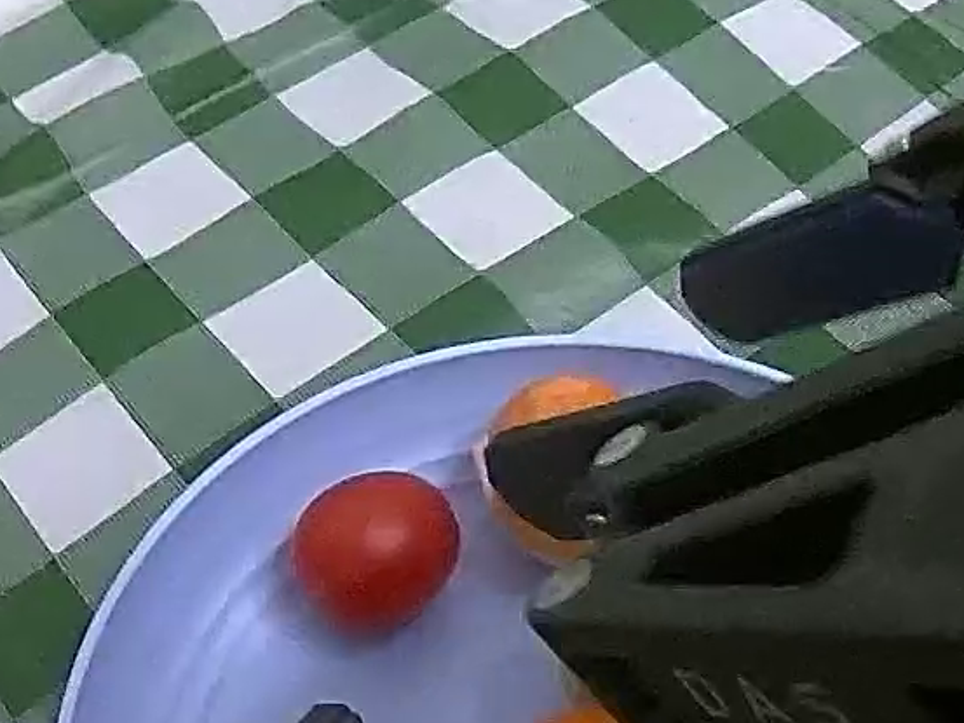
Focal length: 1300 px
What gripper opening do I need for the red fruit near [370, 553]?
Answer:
1.3 in
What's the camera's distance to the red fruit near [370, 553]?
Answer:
9.9 in
